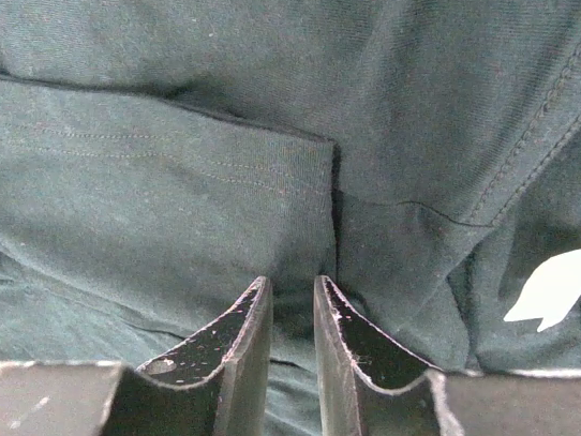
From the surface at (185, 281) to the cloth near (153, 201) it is 33 mm.
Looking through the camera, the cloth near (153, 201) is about 146 mm away.
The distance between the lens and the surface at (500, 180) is 99 mm.
